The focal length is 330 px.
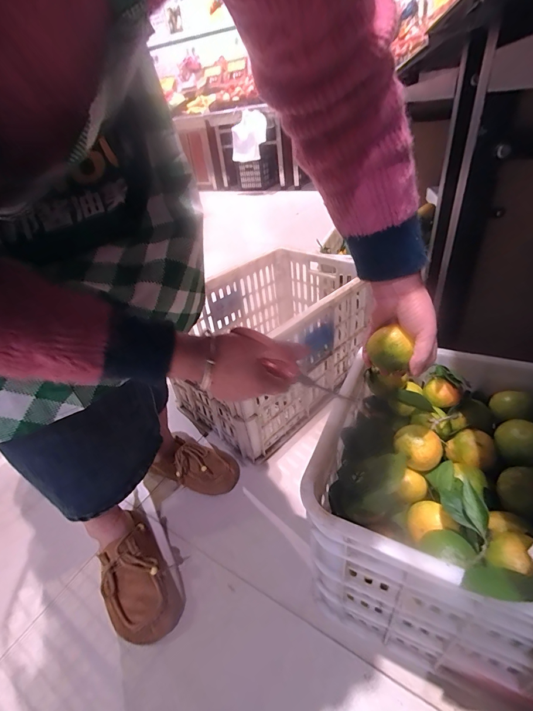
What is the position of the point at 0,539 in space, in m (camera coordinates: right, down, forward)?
(-0.535, 0.370, 0.666)

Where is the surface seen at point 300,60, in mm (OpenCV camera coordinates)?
(24, -211, 237)

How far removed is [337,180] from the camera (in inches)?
12.79

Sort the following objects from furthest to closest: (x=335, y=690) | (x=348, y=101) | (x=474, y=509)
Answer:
(x=335, y=690) → (x=474, y=509) → (x=348, y=101)

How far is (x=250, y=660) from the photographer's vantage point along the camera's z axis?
1.586 feet

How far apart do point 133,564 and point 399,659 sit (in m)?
0.406

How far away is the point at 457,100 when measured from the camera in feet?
1.754

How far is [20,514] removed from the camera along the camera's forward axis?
2.331 ft

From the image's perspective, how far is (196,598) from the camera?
1.800 ft

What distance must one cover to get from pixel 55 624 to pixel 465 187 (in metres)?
0.924

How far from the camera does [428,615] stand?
37.4cm

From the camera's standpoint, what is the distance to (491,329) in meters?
0.899

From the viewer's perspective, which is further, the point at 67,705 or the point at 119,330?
the point at 67,705

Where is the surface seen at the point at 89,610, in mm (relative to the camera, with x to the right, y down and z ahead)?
(-296, 425, 552)

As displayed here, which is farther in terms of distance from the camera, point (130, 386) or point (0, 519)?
point (0, 519)

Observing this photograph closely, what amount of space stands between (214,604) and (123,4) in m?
0.691

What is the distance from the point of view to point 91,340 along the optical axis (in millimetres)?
284

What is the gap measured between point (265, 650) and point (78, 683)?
0.270 meters

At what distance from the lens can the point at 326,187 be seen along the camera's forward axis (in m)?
0.341

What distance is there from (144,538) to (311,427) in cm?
42.1

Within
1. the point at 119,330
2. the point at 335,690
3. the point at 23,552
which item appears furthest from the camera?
the point at 23,552

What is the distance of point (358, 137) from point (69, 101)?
22.2 cm

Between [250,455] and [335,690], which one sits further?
[250,455]
